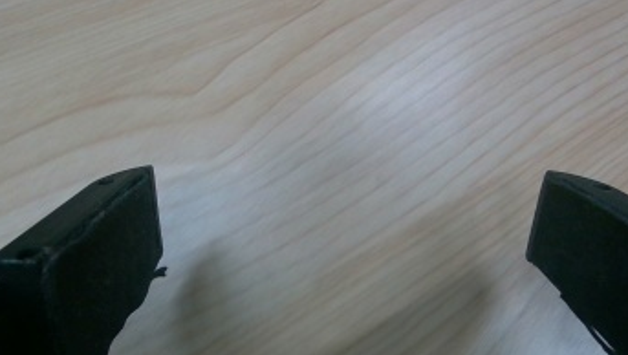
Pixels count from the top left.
closer to camera: point 610,311 or point 400,246?

point 610,311

closer to camera: point 619,44 or point 323,185?

point 323,185

closer to camera: point 606,308 or point 26,103?

point 606,308

Are the camera and point 394,0 more than 100 mm apart? Write 1 for yes and 0 for no.

1

how far apart point 323,185 and point 610,311
Use mm. No need to be exact.

about 72 mm

If you stretched a string from point 26,103 straight to point 606,308, how long would it be? Use mm. No need to be exact.

about 167 mm

